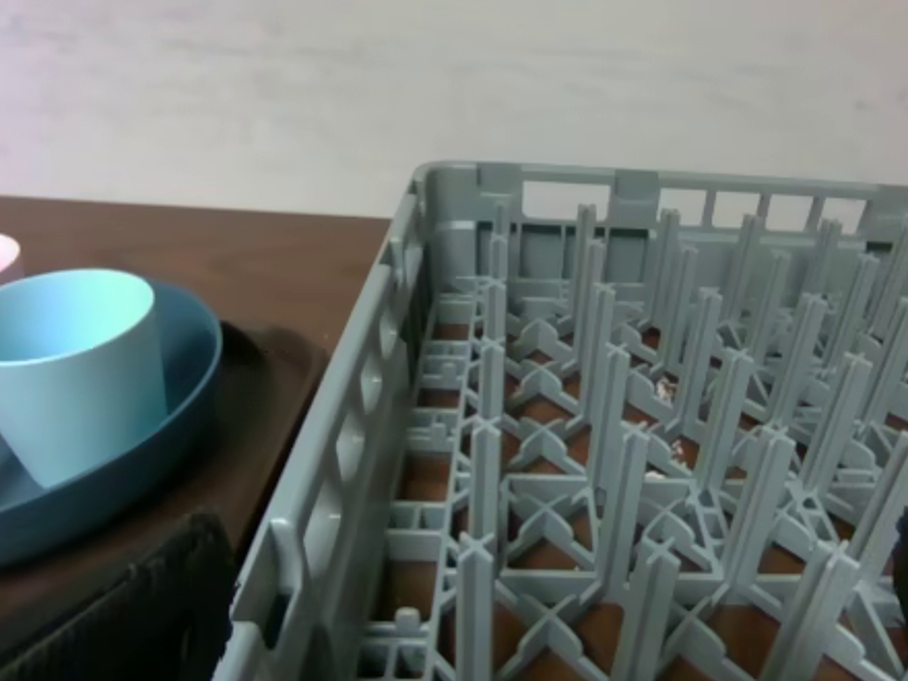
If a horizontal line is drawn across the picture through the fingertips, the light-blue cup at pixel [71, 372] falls above it.
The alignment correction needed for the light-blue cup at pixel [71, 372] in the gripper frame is 7 inches left and 2 inches down.
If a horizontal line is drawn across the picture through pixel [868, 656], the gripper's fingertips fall above it.
